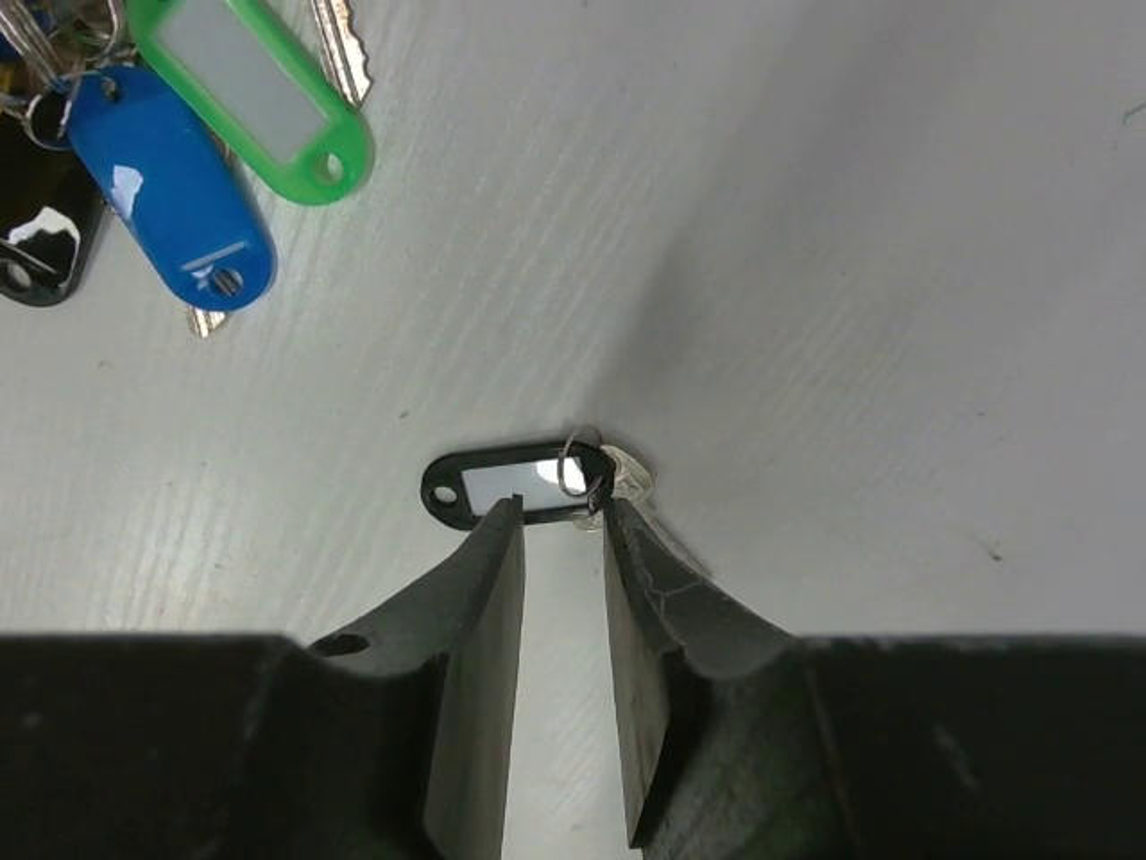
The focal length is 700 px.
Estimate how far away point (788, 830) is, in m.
0.036
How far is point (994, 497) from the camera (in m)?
0.178
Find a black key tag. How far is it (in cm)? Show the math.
Position in the image: (563, 479)
Edge pixels: (421, 494), (613, 475)
Apparent size = sqrt((613 - 421)^2 + (494 - 475)^2) = 193 px
Physical size: about 4.8 cm
Depth = focal length * physical size / apparent size = 700 * 4.8 / 193 = 17.4 cm
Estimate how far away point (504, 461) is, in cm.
17.2
